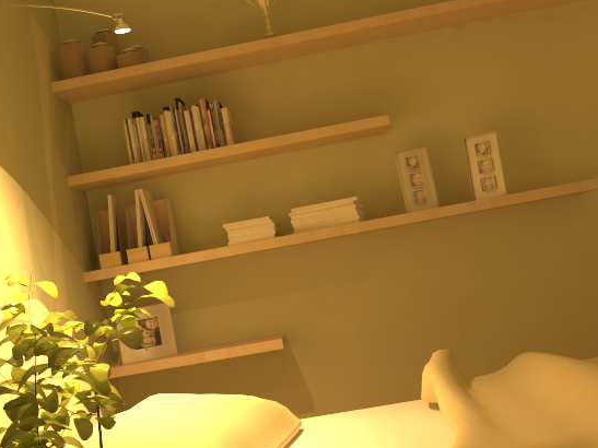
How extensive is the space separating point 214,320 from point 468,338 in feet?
3.52

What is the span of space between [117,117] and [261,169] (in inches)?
26.9

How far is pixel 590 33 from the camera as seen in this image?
165 inches

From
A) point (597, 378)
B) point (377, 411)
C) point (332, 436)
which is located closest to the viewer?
point (597, 378)

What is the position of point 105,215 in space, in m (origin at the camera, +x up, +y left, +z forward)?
(0.04, 0.84, 4.16)

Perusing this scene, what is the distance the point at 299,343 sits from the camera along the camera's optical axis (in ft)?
13.7

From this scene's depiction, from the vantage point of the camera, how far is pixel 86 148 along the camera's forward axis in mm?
4224

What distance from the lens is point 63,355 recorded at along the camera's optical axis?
1427 millimetres

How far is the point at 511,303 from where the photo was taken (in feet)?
13.7

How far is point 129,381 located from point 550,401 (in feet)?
7.41

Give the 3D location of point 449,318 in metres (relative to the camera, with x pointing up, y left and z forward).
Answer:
(-0.40, -0.63, 4.16)

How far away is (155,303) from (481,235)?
4.66 feet

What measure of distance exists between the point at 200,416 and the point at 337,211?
1.72 m

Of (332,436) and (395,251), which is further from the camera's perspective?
(395,251)

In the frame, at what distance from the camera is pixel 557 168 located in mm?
4177

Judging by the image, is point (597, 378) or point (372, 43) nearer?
point (597, 378)

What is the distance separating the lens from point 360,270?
13.7 feet

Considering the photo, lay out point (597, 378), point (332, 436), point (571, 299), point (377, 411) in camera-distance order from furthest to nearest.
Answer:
1. point (571, 299)
2. point (377, 411)
3. point (332, 436)
4. point (597, 378)

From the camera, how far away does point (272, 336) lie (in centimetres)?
411

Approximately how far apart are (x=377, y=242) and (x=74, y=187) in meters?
1.30

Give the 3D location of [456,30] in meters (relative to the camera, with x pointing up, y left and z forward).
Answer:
(0.83, -0.67, 4.21)

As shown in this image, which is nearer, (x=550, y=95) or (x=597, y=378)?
(x=597, y=378)

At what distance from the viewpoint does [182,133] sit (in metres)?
3.98
